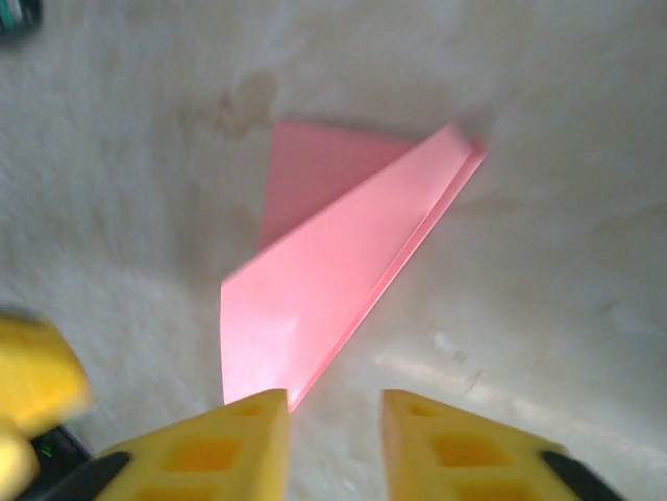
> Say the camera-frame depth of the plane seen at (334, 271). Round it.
6 inches
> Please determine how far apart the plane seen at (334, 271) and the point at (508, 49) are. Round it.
4 inches
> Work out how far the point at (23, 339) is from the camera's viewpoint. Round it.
6 inches
